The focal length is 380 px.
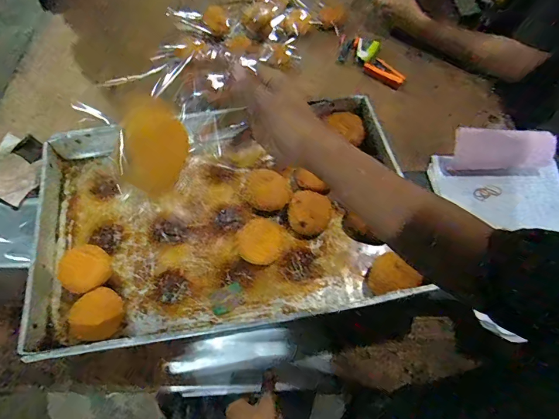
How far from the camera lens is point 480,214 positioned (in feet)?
2.335

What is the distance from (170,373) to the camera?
564mm

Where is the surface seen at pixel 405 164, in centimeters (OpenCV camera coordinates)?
(23.6, -8.5, 74.4)

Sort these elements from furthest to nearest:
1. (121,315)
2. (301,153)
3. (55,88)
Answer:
(55,88) → (121,315) → (301,153)

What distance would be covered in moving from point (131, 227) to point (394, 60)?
27.47 inches

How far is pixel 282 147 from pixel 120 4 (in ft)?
3.608

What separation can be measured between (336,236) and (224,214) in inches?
7.79

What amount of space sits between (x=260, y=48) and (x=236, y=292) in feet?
2.078

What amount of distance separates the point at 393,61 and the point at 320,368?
0.696 metres

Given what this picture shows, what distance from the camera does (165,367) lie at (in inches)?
22.39

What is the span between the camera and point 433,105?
2.927 feet

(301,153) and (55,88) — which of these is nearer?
(301,153)

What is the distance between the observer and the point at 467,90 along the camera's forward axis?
35.07 inches

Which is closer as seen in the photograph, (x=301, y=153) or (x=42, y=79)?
(x=301, y=153)

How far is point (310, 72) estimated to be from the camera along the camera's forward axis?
936mm

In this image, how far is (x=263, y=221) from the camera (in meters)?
0.649

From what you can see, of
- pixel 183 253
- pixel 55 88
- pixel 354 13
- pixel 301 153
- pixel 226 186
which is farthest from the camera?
pixel 354 13

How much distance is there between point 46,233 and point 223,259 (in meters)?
0.298

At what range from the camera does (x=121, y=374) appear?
55.7cm

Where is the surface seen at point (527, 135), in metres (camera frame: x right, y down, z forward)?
(0.429, -0.129, 0.706)

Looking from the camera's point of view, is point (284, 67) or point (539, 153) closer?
point (539, 153)

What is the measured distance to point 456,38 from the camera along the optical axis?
920 mm

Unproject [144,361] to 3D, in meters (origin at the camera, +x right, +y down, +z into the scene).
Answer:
(-0.208, 0.234, 0.566)
